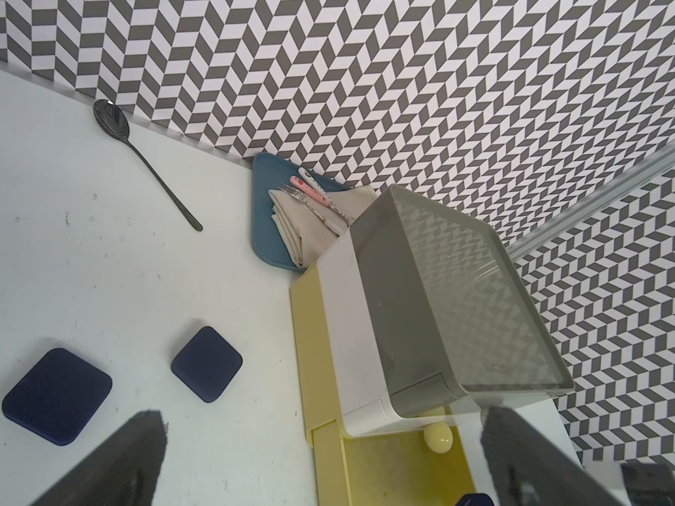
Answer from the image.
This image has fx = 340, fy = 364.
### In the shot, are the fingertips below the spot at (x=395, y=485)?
No.

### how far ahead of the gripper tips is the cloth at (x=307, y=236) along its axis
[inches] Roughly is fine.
It's 16 in.

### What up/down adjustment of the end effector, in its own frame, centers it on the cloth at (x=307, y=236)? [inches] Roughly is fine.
Move the gripper 6 in down.

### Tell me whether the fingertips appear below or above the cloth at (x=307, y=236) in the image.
The fingertips appear below the cloth at (x=307, y=236) in the image.

